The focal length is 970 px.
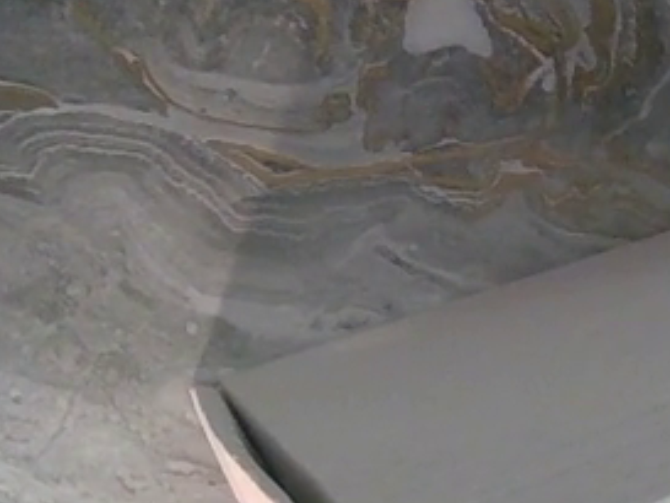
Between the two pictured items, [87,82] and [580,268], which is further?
[580,268]

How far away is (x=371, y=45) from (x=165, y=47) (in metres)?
0.044

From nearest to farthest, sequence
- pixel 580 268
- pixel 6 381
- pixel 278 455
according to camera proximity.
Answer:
1. pixel 278 455
2. pixel 6 381
3. pixel 580 268

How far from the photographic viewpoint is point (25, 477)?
204 millimetres

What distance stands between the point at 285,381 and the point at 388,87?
0.237ft

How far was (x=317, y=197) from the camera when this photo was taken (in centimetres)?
21.9

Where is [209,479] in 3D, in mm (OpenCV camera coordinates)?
(-28, 51, 214)

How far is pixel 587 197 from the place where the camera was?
0.237 meters

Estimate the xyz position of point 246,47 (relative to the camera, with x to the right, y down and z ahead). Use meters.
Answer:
(-0.018, -0.042, 0.214)

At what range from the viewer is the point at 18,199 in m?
0.203

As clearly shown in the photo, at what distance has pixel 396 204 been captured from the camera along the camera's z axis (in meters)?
0.224

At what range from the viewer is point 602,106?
0.237 meters

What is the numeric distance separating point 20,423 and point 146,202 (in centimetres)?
5.2

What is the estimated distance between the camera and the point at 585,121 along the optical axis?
0.236m

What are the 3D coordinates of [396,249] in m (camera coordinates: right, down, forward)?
(0.014, 0.000, 0.224)

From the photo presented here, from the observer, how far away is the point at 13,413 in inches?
8.00

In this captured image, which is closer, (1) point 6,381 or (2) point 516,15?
(1) point 6,381

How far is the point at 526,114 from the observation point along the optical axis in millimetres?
232

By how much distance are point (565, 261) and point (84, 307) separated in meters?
0.113

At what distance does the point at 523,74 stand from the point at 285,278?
0.075m

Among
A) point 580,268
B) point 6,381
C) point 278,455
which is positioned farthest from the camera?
point 580,268

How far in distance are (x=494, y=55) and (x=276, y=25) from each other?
0.168 feet

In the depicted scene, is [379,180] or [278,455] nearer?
[278,455]
